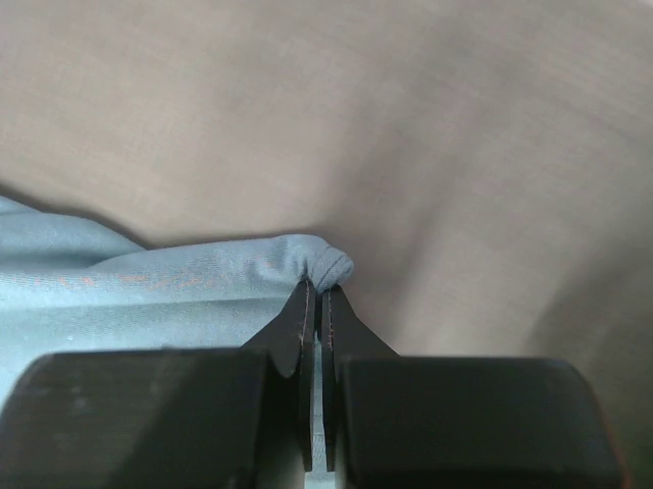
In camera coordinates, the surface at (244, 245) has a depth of 14.8cm.
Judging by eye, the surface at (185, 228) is 15.3cm from the camera.
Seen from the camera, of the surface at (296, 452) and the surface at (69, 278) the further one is the surface at (69, 278).
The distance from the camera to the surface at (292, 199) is 15.0cm.
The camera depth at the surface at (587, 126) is 14.2cm.
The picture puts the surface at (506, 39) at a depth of 13.9cm.
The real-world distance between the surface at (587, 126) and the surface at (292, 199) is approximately 11.0cm.
